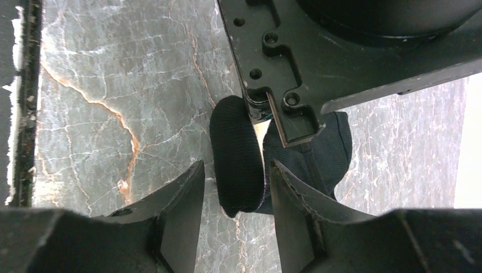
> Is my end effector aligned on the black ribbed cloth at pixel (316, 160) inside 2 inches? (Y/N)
N
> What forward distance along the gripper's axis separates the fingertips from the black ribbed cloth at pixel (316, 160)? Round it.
It's 4 centimeters.
